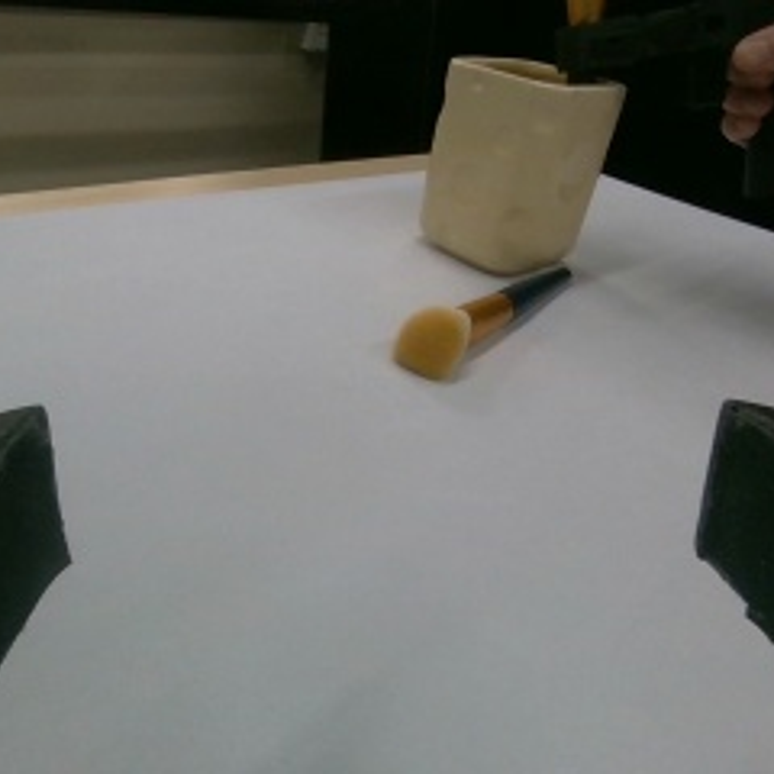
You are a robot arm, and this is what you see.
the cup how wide 9.4 cm
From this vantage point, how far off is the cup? It's roughly 37.0 cm from the lens.
